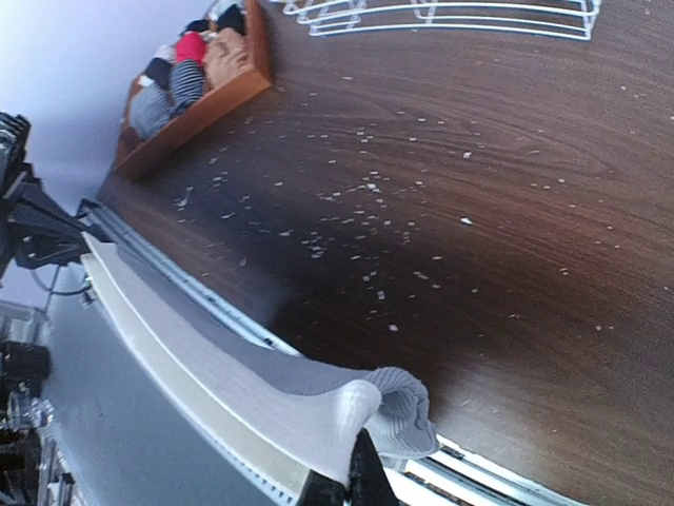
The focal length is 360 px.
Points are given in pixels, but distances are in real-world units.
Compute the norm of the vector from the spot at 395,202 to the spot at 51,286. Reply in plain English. In the real scene, the spot at 395,202 and the spot at 51,286 are separated by 31.9 inches, point to point.
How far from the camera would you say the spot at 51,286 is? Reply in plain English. The spot at 51,286 sits 25.6 inches from the camera.
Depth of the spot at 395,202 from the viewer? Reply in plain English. In this image, the depth of the spot at 395,202 is roughly 13.4 inches.
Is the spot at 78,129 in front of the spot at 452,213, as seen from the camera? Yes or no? no
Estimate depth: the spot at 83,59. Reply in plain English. The distance between the lens and the spot at 83,59 is 21.4 inches.
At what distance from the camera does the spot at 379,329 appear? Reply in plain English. The spot at 379,329 sits 12.4 inches from the camera.
